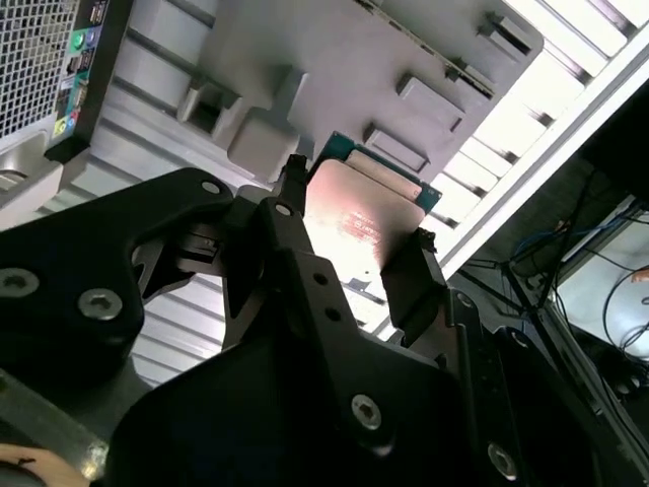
### Of the point at [391, 293] and the point at [382, 61], which is a longer way from the camera?
The point at [382, 61].

### the point at [541, 237] further from lens than the point at [512, 199]
Yes or no?
Yes.

### Need depth of the point at [510, 140] from the camera. Use cm.
About 34.5 cm.

### Determine whether the point at [100, 267] is positioned at a distance of less than 10 cm from the camera. Yes or no?
Yes.

### I'd like the distance from the camera to the point at [219, 56]. Use cm.
About 30.8 cm.

